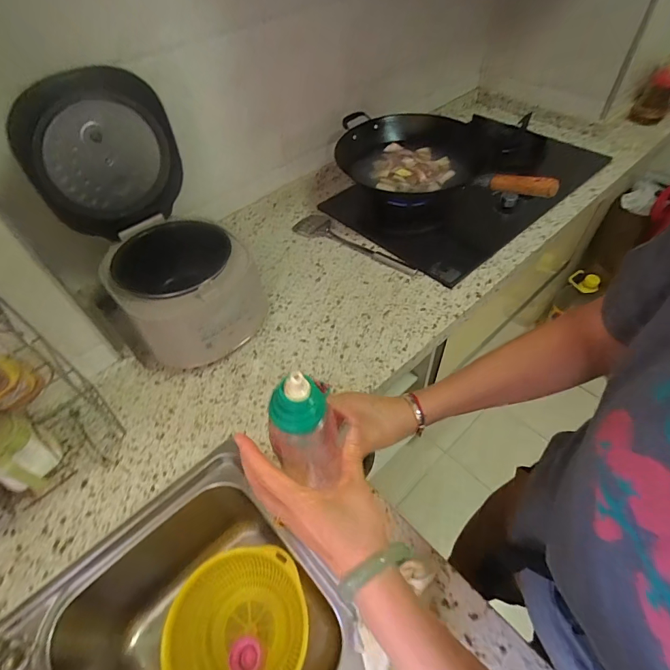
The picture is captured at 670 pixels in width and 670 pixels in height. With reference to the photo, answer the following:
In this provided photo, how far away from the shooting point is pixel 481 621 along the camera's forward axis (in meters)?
0.468

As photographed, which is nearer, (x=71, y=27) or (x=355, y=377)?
(x=355, y=377)

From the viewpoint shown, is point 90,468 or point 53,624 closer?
point 53,624

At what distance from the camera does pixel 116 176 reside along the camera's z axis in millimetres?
668

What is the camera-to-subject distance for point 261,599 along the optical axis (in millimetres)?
661

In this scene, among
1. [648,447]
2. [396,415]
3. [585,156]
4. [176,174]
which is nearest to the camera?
[648,447]

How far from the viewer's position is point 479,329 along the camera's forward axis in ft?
5.765

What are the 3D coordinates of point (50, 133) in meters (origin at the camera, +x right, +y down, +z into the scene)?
(-0.419, -0.296, 0.567)

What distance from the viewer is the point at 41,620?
0.504 metres

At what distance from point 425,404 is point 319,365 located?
1.022 feet

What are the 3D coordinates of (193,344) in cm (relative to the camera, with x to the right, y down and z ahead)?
(-24.2, 1.6, 66.2)

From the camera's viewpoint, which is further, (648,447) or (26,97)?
(26,97)

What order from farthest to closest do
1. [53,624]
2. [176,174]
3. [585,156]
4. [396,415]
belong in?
[585,156]
[176,174]
[53,624]
[396,415]

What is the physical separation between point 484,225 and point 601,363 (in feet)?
2.258

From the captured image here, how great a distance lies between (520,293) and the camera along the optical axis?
1644mm

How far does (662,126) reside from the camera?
1.222 meters

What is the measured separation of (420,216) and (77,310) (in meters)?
0.799

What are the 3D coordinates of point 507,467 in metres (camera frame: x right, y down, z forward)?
(0.565, 0.433, 1.262)

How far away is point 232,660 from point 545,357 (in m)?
0.634

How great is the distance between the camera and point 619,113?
131.3cm

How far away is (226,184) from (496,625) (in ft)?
3.150

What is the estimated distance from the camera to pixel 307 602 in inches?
23.80

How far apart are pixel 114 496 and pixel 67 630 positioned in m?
0.163
